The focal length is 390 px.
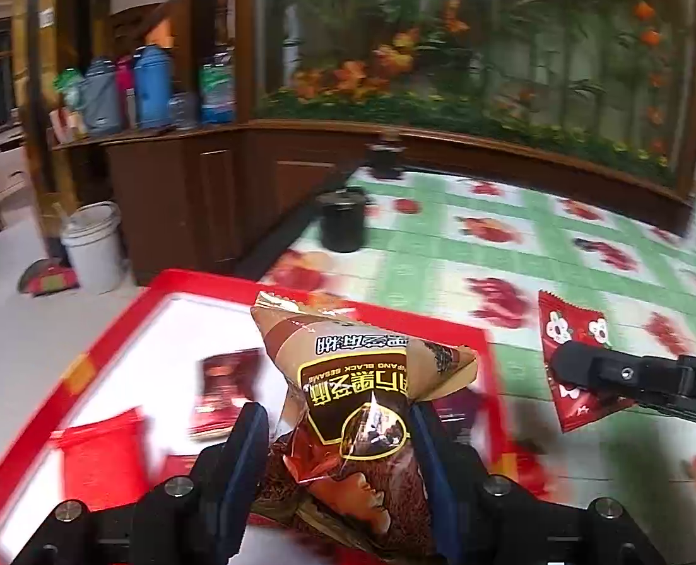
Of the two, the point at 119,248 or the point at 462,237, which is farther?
the point at 119,248

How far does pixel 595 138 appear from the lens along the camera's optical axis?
3.985ft

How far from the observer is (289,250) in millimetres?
429

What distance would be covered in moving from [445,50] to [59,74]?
1.742m

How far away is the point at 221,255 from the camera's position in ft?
5.290

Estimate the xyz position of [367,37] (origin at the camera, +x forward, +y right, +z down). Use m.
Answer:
(1.219, 0.076, -0.897)

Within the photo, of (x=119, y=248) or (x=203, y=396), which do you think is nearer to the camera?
(x=203, y=396)

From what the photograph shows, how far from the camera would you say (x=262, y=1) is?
119.8cm

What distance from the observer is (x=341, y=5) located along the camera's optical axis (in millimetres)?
1180

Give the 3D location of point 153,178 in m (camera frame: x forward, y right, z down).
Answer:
(1.399, -0.781, -0.435)

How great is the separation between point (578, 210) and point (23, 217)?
4.004 m

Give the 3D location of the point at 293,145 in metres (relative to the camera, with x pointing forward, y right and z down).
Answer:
(1.401, -0.204, -0.520)

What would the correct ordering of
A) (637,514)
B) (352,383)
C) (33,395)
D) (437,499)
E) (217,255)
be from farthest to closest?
(217,255) > (33,395) > (637,514) > (352,383) > (437,499)

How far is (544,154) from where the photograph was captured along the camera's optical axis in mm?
1224

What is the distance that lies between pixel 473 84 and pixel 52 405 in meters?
1.477

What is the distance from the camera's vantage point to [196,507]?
0.067m

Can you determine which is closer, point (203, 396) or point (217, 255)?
point (203, 396)

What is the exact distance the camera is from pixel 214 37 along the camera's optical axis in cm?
134.7

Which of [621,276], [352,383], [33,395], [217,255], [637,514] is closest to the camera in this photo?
[352,383]

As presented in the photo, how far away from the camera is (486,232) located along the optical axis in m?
0.508

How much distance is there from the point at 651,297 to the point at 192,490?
1.771 feet

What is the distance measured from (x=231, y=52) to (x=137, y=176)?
0.631 metres

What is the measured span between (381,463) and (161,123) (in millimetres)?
1646
